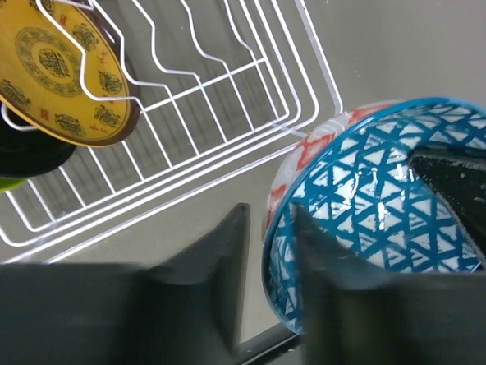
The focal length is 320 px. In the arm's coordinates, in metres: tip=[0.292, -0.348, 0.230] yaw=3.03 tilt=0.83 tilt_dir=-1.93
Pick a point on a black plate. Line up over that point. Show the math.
Black plate: at (31, 153)
Going straight down, the gripper lands at: (268, 209)
Offset right in the picture ≈ -0.153 m
Offset up in the picture ≈ 0.026 m
Picture right, in the arm's axes = (cos(yaw), sin(yaw)) = (cos(3.03), sin(3.03)) = (-0.994, 0.111)
Picture up, in the arm's axes = (-sin(yaw), cos(yaw)) = (-0.111, -0.994)
Move = offset right * picture right + offset up * picture up = -0.153 * (-0.994, 0.111) + 0.026 * (-0.111, -0.994) = (0.149, -0.043) m
Goal = tip + move = (0.292, -0.348) + (0.149, -0.043) = (0.441, -0.391) m
Length of the move = sqrt(0.149^2 + (-0.043)^2) = 0.155 m
Lined up before the move (within 0.02 m)? 0.155 >= 0.02, so no
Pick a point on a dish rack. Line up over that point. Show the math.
Dish rack: at (228, 101)
Going straight down, the gripper lands at: (268, 209)
Offset right in the picture ≈ 0.007 m, after correcting for the viewing angle (in raw pixels, the point is left of the landing spot)
Offset up in the picture ≈ 0.077 m
Picture right, in the arm's axes = (cos(yaw), sin(yaw)) = (cos(3.03), sin(3.03)) = (-0.994, 0.111)
Picture up, in the arm's axes = (-sin(yaw), cos(yaw)) = (-0.111, -0.994)
Move = offset right * picture right + offset up * picture up = 0.007 * (-0.994, 0.111) + 0.077 * (-0.111, -0.994) = (-0.016, -0.076) m
Goal = tip + move = (0.292, -0.348) + (-0.016, -0.076) = (0.276, -0.424) m
Length of the move = sqrt((-0.016)^2 + (-0.076)^2) = 0.078 m
Lined up before the move (within 0.02 m)? 0.078 >= 0.02, so no
